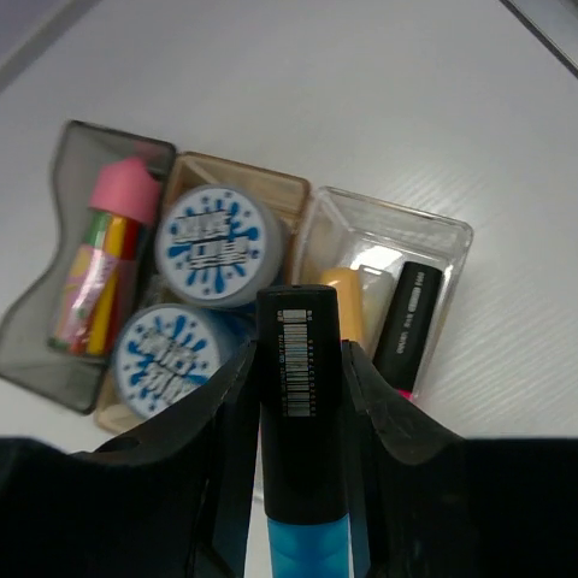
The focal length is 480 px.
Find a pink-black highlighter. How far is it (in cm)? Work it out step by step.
Location: (407, 319)
Opposite edges: (386, 319), (428, 331)
Apparent span = sqrt((428 - 386)**2 + (331 - 319)**2) = 44 px
True span ~ 2.4 cm
Distance from the camera = focal length * true span / apparent span = 480 * 2.4 / 44 = 26.2 cm
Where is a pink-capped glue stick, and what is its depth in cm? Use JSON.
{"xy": [112, 235], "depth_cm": 29.4}
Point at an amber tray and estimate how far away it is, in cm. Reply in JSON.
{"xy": [267, 183], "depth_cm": 24.6}
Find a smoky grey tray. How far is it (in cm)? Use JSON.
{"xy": [40, 325], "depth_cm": 29.0}
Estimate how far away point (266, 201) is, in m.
0.248
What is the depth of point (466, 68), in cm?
29.5
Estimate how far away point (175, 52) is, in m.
0.348
